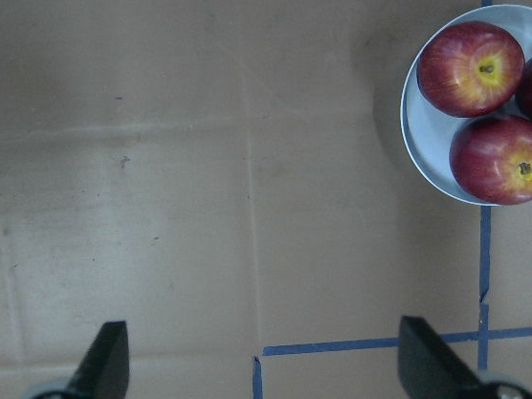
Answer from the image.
Q1. Up or down relative to the camera picture to get the arm pointing at the plate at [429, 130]?
A1. Up.

Q2. Suppose you drive the end effector forward by 18 in. Would you still come up short of the plate?
A2. No.

Q3. From the jaws, how far left or right is the plate?
A3. 7.0 in to the right.

